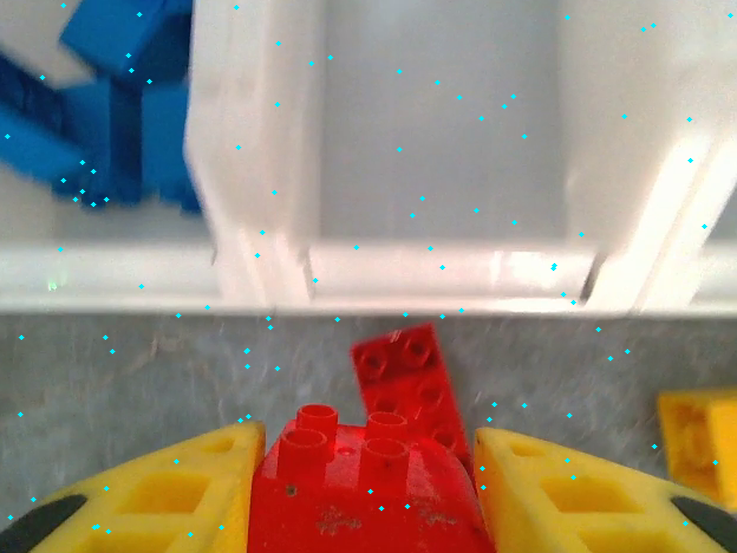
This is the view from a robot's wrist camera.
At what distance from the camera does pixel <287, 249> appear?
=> 14.3 cm.
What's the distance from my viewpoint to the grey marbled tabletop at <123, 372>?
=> 19.7 cm.
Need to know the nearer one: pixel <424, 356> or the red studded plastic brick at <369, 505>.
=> The red studded plastic brick at <369, 505>.
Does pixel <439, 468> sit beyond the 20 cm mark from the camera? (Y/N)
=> N.
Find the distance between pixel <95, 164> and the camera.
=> 17.5 cm.
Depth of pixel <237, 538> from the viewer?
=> 7.0 cm.
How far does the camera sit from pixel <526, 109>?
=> 19.0 cm.
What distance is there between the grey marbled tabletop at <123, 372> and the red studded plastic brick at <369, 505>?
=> 16.1 cm.
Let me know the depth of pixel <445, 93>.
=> 19.5 cm.
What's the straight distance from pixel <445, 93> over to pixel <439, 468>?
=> 15.9 cm.
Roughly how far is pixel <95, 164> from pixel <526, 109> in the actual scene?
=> 17.2 cm.
